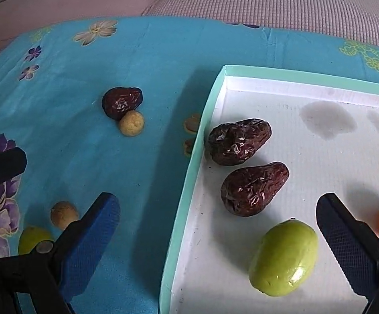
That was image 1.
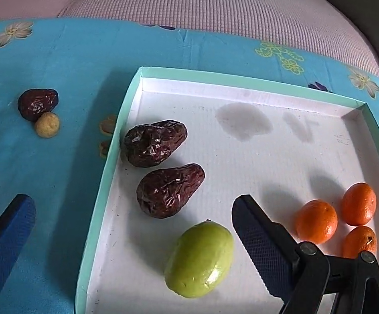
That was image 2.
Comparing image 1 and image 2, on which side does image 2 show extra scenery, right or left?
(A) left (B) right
(B)

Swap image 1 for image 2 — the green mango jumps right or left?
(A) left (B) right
(A)

